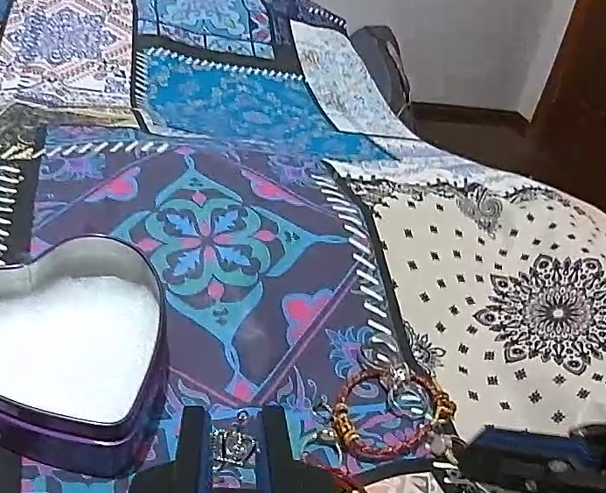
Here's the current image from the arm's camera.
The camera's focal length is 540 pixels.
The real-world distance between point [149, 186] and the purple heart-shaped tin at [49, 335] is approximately 12.9cm.
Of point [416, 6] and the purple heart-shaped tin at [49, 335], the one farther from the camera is point [416, 6].
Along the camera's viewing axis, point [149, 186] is 30.2cm out.
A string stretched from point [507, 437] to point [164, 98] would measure 50.5cm.
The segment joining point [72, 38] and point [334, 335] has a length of 53.0cm.
